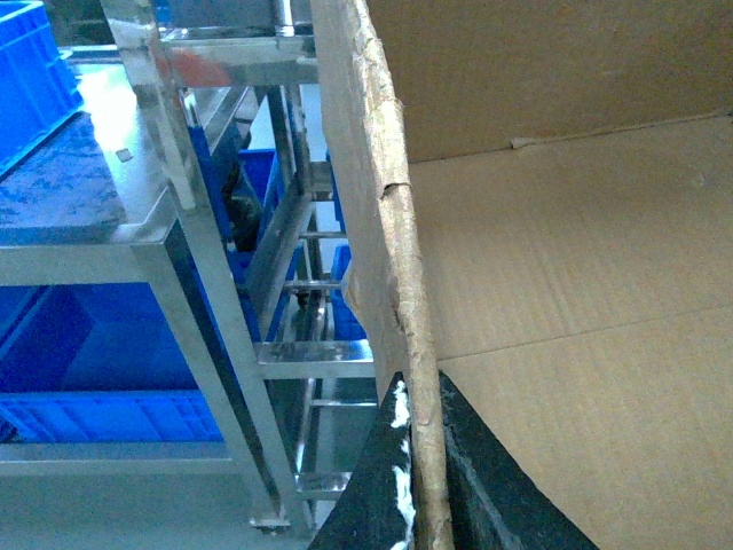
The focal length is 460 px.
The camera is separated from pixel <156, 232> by 52cm.
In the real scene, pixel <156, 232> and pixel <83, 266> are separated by 10cm, point to point.
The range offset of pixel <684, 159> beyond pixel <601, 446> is 9cm.
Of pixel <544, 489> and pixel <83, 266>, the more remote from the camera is pixel <83, 266>.
